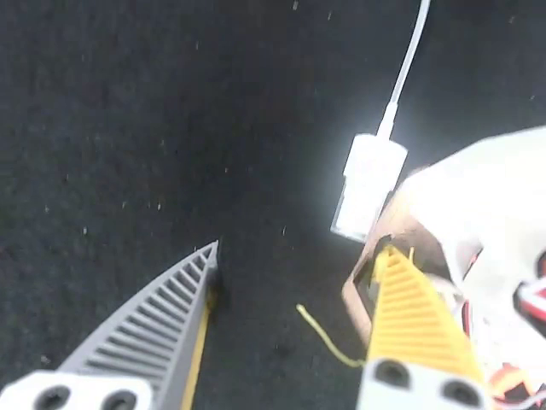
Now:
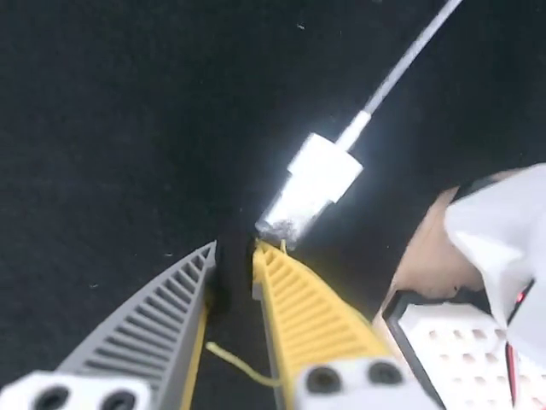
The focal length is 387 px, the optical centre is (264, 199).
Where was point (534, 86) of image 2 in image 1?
[499, 84]
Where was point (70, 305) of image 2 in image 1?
[62, 246]
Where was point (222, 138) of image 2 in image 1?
[221, 103]
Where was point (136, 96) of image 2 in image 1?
[145, 58]
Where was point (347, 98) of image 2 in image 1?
[337, 78]
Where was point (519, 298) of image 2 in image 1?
[474, 259]
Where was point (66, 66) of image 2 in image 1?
[82, 23]
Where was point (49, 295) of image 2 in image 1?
[43, 235]
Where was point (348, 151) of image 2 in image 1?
moved
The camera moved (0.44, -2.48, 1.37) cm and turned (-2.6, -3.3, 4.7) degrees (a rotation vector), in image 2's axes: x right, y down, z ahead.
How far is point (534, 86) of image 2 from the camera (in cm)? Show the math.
Same point in image 1: (499, 84)
Lens distortion: small
With the camera's turn undone = (499, 84) rotated by (2.6, 3.3, -4.7) degrees = (523, 39)
Parallax in y = 39 − 86 = -47 px
Pixels from centre = 39 − 199 = -160 px
Depth = (focal length × move down − pixels from centre × move ahead) / parallax = (387 × (-2.48) − (-160) × 1.37) / (-47) = (-959.76 − (-219.2)) / (-47) = -740.56 / (-47) = 15.8 cm
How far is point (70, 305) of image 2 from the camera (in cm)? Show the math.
Same point in image 1: (62, 246)
Lens distortion: small
With the camera's turn undone = (62, 246) rotated by (2.6, 3.3, -4.7) degrees = (94, 242)
Parallax in y = 242 − 305 = -63 px
Pixels from centre = 242 − 199 = 43 px
Depth = (focal length × move down − pixels from centre × move ahead) / parallax = (387 × (-2.48) − 43 × 1.37) / (-63) = (-959.76 − 58.91) / (-63) = -1018.67 / (-63) = 16.2 cm
